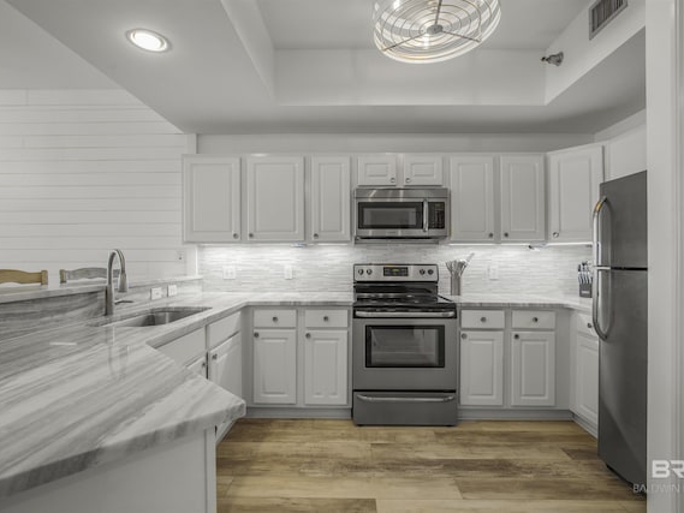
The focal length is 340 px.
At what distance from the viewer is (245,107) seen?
291 cm

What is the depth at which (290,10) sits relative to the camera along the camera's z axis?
2.43 meters

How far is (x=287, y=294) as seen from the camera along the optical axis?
3265mm

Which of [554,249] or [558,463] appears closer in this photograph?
[558,463]

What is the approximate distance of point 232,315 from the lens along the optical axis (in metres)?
2.57

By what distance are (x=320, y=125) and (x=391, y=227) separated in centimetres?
122

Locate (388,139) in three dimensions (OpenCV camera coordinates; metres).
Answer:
(0.47, -1.16, 3.41)

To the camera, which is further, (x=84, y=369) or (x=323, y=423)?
(x=323, y=423)

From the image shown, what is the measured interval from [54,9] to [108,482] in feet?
7.42

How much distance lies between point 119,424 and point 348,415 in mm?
2396

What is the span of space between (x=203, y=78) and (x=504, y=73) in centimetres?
238

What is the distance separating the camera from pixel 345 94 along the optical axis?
113 inches

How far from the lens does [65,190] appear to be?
3.61 m

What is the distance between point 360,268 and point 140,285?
71.0 inches

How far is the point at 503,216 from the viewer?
303cm

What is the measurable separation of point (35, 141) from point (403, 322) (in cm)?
413

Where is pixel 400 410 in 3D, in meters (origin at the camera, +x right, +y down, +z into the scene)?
(0.46, 1.18, 2.64)

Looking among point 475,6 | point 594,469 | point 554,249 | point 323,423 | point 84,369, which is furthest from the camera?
point 554,249

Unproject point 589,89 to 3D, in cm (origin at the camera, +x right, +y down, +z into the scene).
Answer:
(186, -125, 255)

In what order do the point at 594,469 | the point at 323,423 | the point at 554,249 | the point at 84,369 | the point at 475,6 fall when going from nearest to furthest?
the point at 84,369 → the point at 475,6 → the point at 594,469 → the point at 323,423 → the point at 554,249

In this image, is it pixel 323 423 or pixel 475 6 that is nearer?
pixel 475 6

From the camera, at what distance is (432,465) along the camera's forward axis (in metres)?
2.12

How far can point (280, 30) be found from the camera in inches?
104
